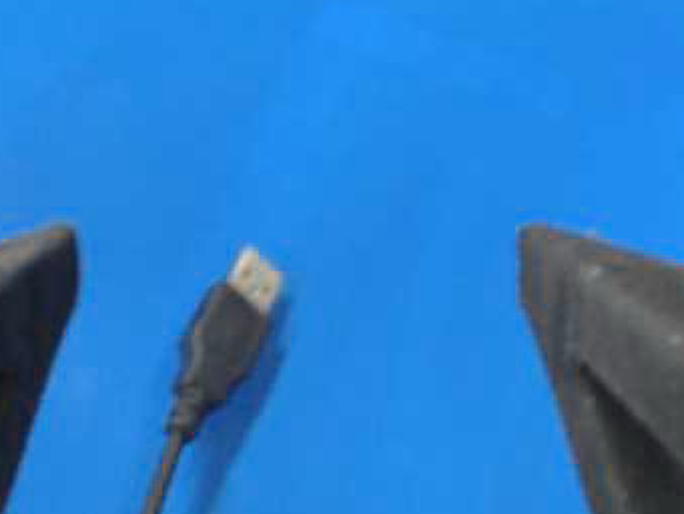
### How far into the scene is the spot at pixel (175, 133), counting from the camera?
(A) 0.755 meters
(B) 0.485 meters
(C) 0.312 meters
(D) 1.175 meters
C

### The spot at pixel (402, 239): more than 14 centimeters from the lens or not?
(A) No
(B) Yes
B

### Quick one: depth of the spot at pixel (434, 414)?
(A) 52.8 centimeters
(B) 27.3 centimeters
B

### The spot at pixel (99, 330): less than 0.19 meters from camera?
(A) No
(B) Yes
A

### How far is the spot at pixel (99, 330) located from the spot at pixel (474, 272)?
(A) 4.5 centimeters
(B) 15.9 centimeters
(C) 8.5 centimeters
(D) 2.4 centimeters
C

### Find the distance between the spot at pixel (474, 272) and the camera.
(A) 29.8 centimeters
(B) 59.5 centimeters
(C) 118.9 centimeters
A

